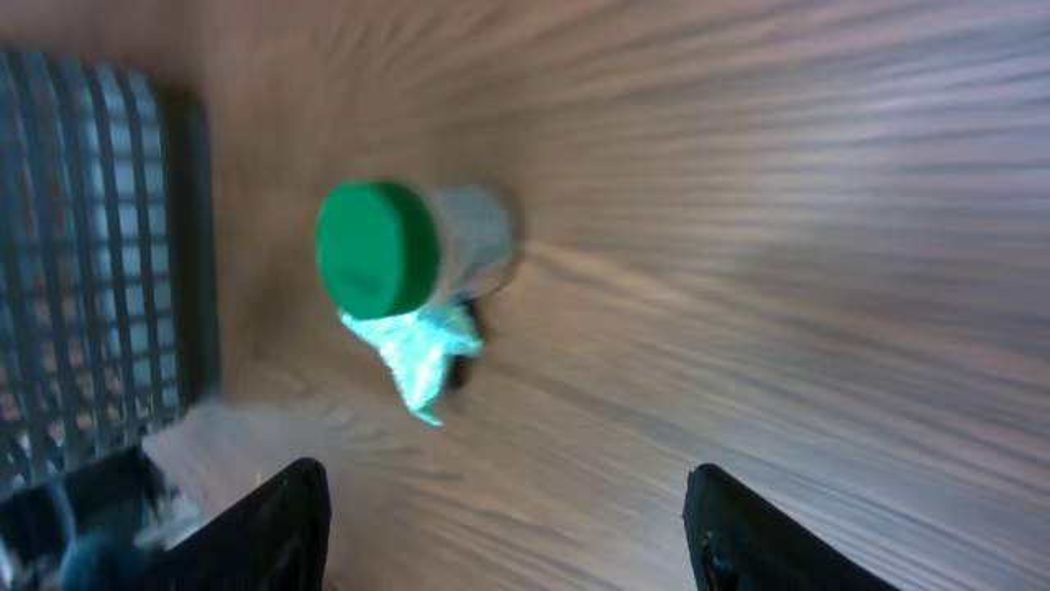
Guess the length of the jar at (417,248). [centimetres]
Looks like 10.2 centimetres.
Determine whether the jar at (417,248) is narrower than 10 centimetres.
yes
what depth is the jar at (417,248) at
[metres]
Close to 0.233 metres.
